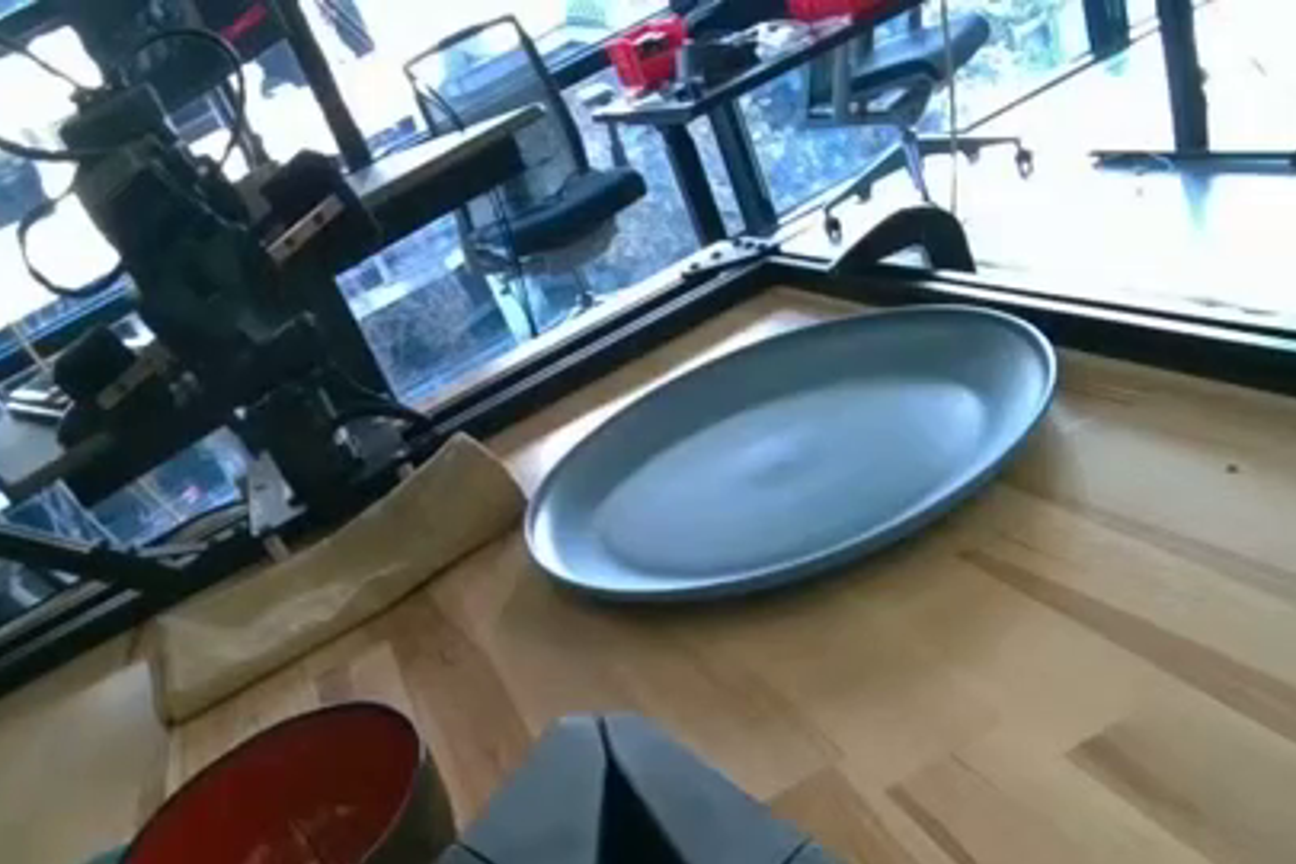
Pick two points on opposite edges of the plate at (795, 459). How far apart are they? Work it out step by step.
Physical span ≈ 25.9 cm
Edges: (536, 562), (1050, 348)
Span in pixels = √((1050 - 536)² + (562 - 348)²) = 557 px
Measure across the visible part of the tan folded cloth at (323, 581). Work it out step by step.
Physical span ≈ 24.5 cm
Edges: (155, 684), (508, 469)
Span in pixels = √((508 - 155)² + (684 - 469)²) = 413 px
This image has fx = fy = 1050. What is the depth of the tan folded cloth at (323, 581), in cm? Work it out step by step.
Distance = focal length × physical span / span in pixels = 1050 × 24.5 / 413 = 62.3 cm
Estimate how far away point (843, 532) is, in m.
0.46
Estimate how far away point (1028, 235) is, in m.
3.27
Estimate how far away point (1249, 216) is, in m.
2.71
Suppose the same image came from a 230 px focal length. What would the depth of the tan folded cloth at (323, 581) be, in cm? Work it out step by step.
Distance = focal length × physical span / span in pixels = 230 × 24.5 / 413 = 13.6 cm
